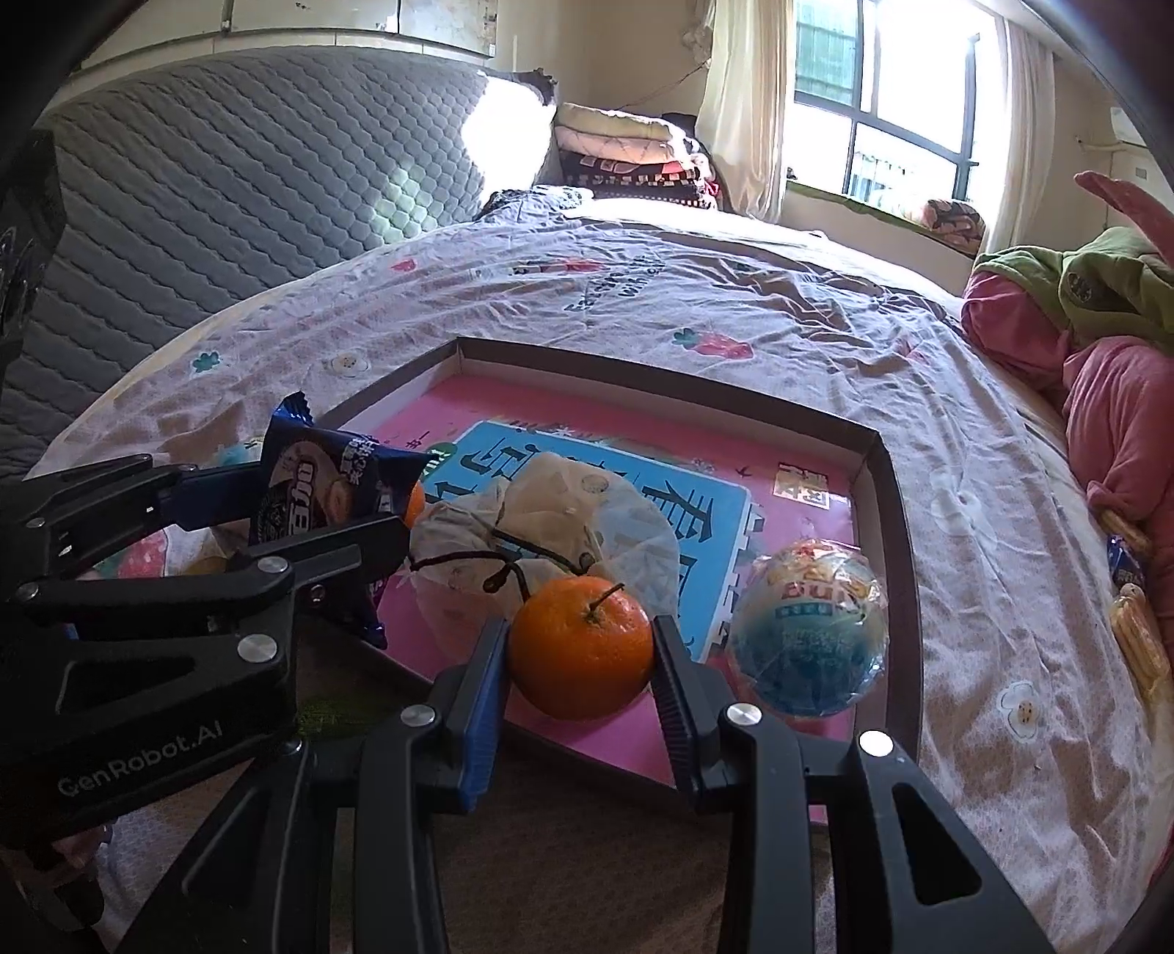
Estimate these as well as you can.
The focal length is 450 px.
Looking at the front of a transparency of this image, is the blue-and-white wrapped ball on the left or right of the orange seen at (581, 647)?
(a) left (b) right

(b) right

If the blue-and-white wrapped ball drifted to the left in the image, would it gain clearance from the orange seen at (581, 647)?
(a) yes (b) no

(b) no

